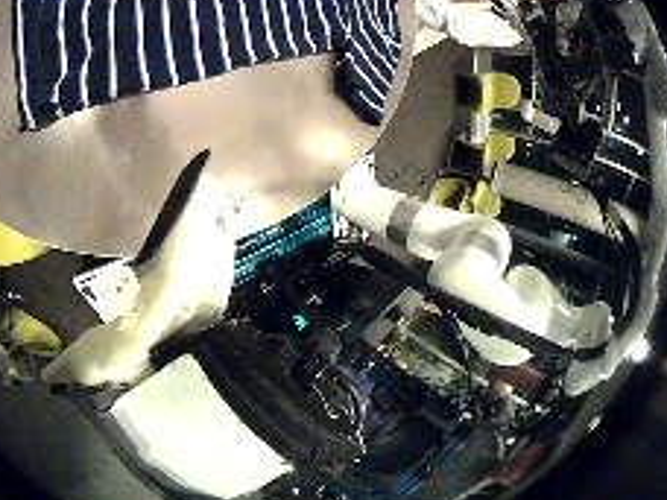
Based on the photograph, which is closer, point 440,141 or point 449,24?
point 449,24

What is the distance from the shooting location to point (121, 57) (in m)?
0.08

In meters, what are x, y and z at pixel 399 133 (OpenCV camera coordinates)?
(0.594, -0.926, 1.679)

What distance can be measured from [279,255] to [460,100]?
3100 millimetres

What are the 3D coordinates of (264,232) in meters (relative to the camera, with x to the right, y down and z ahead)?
(-0.120, -0.027, 0.385)

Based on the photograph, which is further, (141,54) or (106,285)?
(106,285)

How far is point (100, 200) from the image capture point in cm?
13.8

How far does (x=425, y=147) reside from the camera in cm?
211.3

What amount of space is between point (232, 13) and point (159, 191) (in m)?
0.21

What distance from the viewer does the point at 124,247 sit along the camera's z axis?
0.18 m

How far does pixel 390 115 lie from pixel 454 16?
1.660 ft

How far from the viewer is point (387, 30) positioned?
0.846 feet

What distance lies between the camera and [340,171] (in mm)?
343

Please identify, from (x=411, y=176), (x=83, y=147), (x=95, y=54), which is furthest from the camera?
(x=411, y=176)

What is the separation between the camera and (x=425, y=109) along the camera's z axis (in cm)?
182.7

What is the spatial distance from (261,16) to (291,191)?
0.23 metres

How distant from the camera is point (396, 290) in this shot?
0.41 m

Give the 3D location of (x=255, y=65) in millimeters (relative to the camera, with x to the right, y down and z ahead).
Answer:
(-78, -193, 170)

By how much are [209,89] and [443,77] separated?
2731 mm

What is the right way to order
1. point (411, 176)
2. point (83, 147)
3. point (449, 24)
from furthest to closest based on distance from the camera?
1. point (411, 176)
2. point (449, 24)
3. point (83, 147)

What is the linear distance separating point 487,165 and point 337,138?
344.0 centimetres

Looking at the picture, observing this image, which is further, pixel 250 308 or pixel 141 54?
pixel 250 308

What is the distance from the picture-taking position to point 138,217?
0.575 feet
